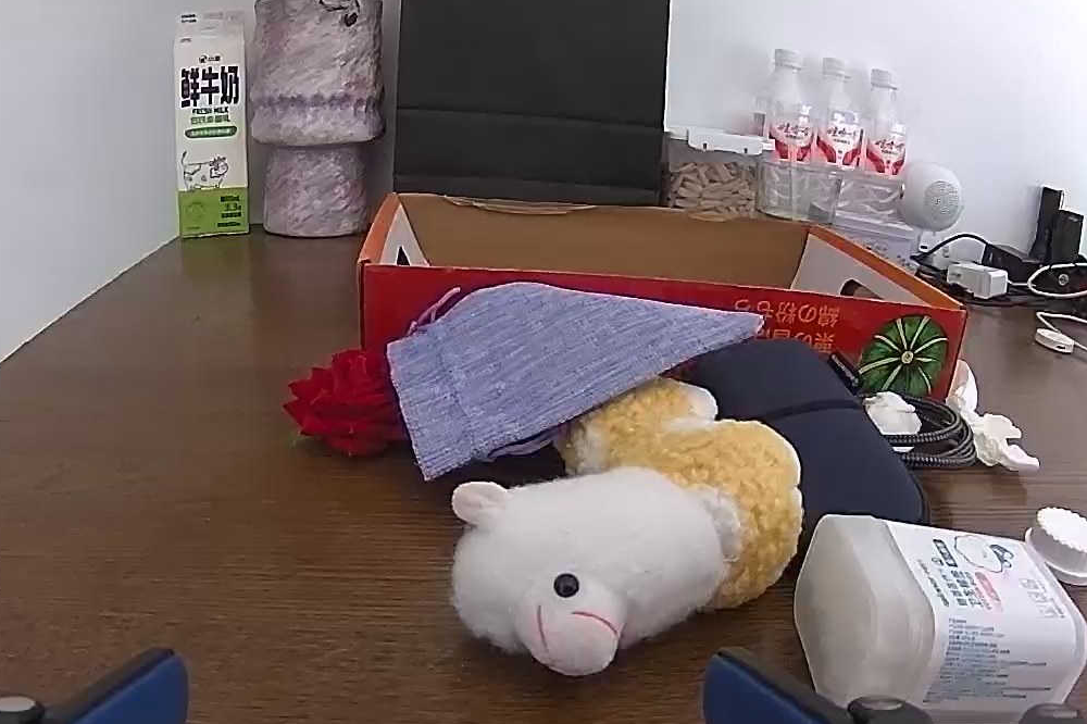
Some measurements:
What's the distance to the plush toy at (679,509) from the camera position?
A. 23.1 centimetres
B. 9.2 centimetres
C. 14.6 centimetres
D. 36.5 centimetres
A
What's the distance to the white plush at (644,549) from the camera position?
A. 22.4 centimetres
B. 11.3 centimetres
A
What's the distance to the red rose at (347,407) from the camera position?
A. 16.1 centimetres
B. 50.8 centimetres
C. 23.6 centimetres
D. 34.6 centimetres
D
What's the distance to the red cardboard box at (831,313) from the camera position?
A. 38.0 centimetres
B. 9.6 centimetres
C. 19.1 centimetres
A
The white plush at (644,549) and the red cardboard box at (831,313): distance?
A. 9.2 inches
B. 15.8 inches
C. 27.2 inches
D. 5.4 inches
A
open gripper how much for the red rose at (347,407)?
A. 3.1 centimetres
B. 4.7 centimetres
B
